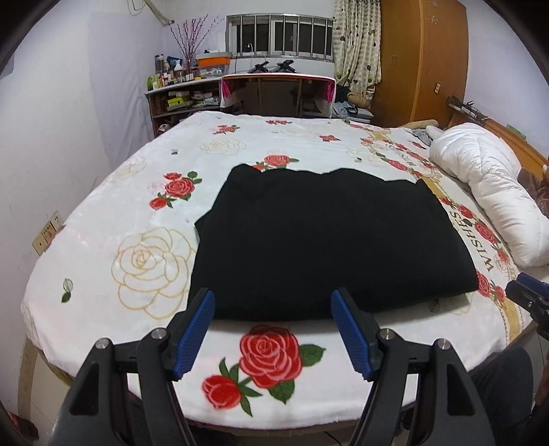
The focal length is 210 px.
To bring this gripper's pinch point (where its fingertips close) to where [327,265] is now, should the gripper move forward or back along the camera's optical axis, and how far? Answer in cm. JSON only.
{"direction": "forward", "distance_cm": 13.9}

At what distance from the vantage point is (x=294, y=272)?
267 millimetres

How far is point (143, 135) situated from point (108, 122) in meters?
0.497

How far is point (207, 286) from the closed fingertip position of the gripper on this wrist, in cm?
16.6

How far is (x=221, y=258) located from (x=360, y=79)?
2221mm

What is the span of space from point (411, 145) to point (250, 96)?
148.7cm

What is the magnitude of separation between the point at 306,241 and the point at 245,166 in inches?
10.51

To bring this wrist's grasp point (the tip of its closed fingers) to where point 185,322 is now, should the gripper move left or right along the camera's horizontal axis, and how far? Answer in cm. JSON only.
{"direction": "left", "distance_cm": 3.8}

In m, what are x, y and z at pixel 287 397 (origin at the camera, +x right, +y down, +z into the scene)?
(0.019, 0.206, 0.211)

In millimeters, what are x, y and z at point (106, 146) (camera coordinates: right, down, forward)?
(-1151, -622, 1037)

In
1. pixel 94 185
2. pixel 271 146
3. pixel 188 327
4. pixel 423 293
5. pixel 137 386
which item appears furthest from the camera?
pixel 94 185

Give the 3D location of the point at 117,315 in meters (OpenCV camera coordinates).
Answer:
(-0.252, 0.129, 0.257)

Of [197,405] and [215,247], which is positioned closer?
[197,405]

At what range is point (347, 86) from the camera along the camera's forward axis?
5.359 ft

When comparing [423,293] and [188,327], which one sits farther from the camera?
[423,293]

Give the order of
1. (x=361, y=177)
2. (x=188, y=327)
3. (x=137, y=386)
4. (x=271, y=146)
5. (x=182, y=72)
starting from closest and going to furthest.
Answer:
(x=188, y=327), (x=137, y=386), (x=361, y=177), (x=271, y=146), (x=182, y=72)

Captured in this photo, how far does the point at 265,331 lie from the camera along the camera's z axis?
28.1 cm

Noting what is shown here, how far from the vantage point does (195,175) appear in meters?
0.582

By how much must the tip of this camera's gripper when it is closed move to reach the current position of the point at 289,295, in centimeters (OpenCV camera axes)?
(2.2, 4.1, 12.6)

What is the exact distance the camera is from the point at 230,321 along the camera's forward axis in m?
0.289

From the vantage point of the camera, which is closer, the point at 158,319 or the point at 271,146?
the point at 158,319

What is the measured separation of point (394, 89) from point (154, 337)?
2113 millimetres

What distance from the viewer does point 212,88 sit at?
60.65 inches

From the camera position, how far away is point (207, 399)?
0.199 meters

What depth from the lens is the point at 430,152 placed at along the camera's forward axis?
85.5cm

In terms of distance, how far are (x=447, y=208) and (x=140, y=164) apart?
1.069 meters

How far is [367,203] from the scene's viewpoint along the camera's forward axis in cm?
35.3
